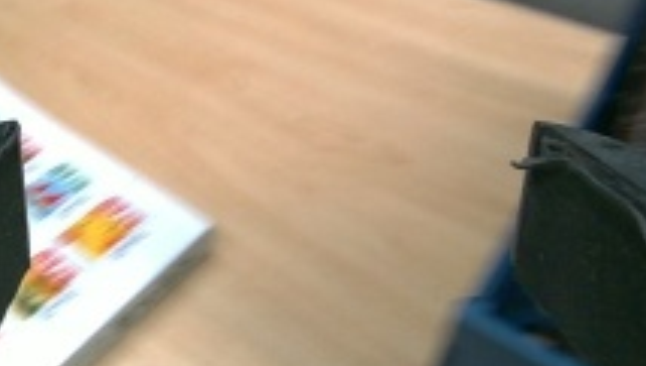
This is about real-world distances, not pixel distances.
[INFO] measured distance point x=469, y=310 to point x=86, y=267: 15.0 centimeters
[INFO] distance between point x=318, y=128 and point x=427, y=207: 7.1 centimeters
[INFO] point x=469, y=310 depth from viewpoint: 16.6 centimeters
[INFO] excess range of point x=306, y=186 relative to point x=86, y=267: 7.0 centimeters
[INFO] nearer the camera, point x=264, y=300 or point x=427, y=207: point x=264, y=300
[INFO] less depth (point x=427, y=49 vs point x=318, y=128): point x=318, y=128
